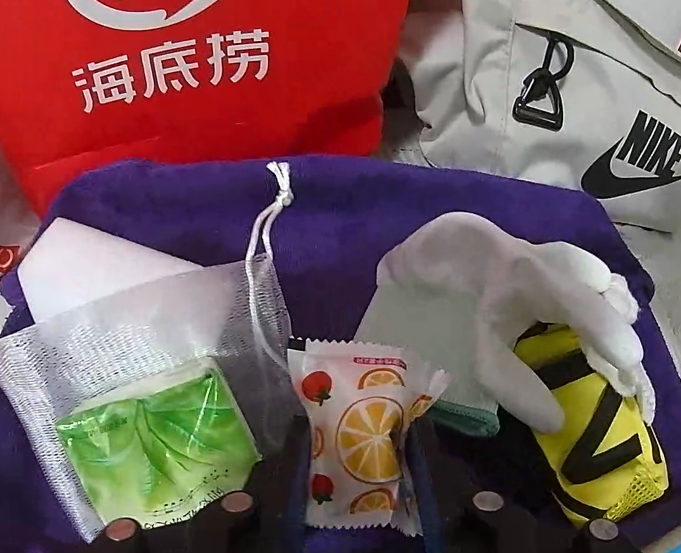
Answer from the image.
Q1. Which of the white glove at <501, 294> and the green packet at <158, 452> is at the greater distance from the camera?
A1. My answer is the white glove.

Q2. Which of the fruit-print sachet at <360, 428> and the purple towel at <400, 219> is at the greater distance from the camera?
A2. My answer is the purple towel.

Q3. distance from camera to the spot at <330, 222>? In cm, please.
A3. It's 20.9 cm away.

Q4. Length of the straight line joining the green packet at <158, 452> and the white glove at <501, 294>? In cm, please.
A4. About 13.0 cm.

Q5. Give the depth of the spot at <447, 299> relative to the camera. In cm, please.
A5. Depth: 15.7 cm.

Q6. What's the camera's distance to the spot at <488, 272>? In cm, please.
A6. Roughly 14.4 cm.

